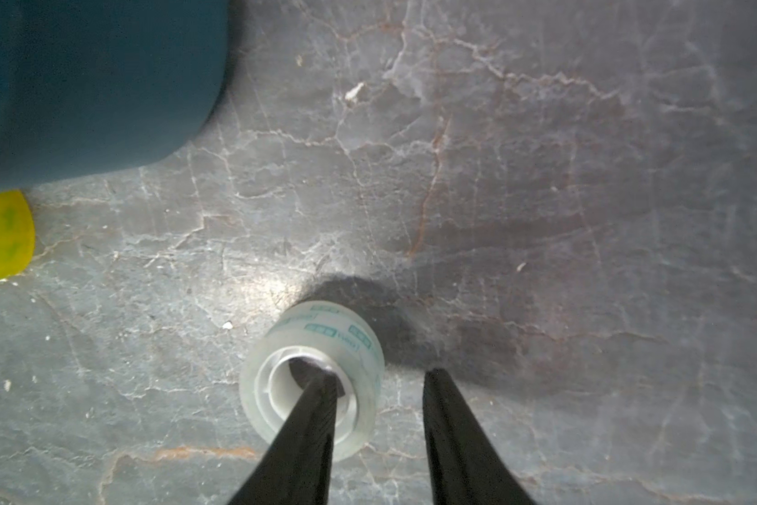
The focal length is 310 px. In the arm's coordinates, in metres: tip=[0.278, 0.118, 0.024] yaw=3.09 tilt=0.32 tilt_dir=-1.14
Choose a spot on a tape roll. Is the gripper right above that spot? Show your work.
Tape roll: at (318, 339)
Where the gripper would land: (383, 390)
Gap right in the picture ≈ -0.020 m
Gap up in the picture ≈ 0.018 m
Picture right, in the arm's axes = (cos(yaw), sin(yaw)) = (cos(3.09), sin(3.09)) = (-0.999, 0.052)
Picture up, in the arm's axes = (-sin(yaw), cos(yaw)) = (-0.052, -0.999)
Move = gap right × picture right + gap up × picture up = -0.020 × (-0.999, 0.052) + 0.018 × (-0.052, -0.999) = (0.019, -0.019) m
Target = tip + move = (0.278, 0.118) + (0.019, -0.019) = (0.297, 0.099) m
Length of the move = √(0.019² + (-0.019)²) = 0.027 m
Lined up (within 0.02 m)? 0.027 ≥ 0.02, so no
